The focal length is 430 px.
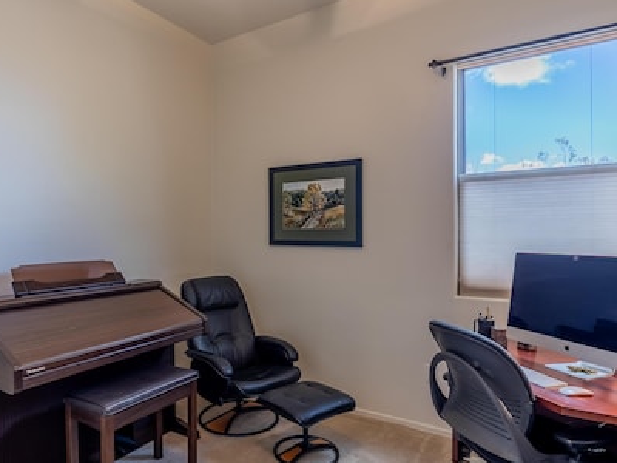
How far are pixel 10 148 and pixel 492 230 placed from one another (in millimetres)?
2999

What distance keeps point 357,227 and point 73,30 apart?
2.37 m

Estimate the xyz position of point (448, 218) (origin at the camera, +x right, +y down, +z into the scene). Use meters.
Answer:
(0.90, -0.08, 3.00)

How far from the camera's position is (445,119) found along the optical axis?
3.02 metres

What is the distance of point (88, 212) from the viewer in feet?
8.90

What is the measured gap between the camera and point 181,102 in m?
3.58

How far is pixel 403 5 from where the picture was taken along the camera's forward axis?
317cm

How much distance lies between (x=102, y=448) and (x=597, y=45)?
3.41m

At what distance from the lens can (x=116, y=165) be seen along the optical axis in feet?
9.66

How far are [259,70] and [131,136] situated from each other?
1284 mm

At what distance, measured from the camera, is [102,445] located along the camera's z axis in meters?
1.78

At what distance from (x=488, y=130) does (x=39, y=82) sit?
112 inches

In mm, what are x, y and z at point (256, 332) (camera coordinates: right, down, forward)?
(-474, 900, 3698)

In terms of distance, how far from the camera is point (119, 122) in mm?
2985

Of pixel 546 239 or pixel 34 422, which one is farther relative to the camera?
pixel 546 239

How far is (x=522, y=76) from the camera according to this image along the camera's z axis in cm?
292

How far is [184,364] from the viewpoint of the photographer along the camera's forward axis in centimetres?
354

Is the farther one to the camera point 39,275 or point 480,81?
point 480,81

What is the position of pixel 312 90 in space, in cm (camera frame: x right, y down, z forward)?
(0, -111, 349)

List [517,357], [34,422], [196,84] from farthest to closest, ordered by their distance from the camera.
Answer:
1. [196,84]
2. [517,357]
3. [34,422]

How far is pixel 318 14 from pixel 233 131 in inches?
45.3

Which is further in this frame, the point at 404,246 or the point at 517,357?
the point at 404,246

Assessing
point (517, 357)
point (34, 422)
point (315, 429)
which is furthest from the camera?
point (315, 429)
